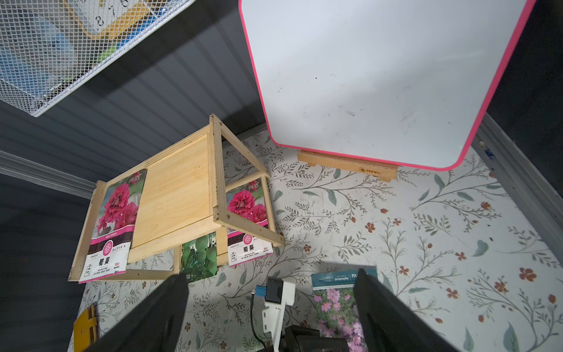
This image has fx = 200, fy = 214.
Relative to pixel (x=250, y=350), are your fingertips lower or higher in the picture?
Higher.
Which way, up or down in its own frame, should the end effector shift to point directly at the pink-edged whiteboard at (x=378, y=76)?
Up.
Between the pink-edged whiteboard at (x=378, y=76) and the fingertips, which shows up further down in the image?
The fingertips.
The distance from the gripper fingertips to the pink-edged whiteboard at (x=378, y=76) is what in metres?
About 0.314 m.
